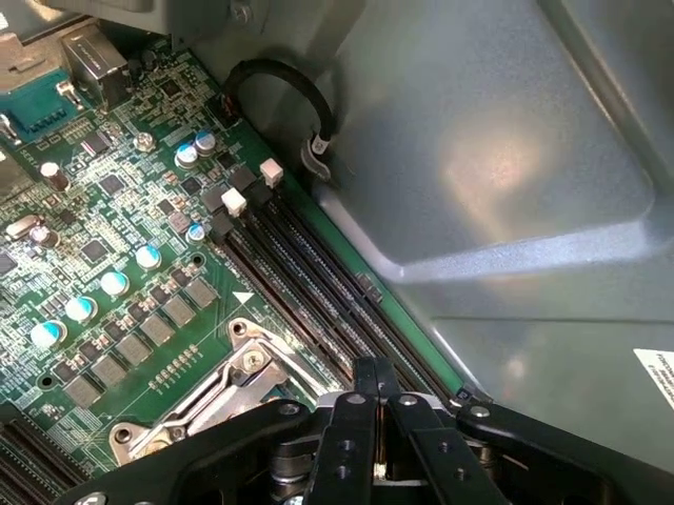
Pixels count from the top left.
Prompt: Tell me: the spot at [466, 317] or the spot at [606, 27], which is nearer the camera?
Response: the spot at [606, 27]

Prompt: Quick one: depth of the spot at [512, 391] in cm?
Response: 18.2 centimeters

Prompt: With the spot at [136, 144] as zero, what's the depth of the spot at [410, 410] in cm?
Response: -6.1 centimeters

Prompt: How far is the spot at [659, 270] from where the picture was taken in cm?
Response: 9.2 centimeters

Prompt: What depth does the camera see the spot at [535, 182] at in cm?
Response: 10.6 centimeters

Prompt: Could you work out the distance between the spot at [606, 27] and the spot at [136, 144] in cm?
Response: 15.7 centimeters

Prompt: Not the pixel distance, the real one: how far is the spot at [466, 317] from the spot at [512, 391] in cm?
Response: 4.6 centimeters

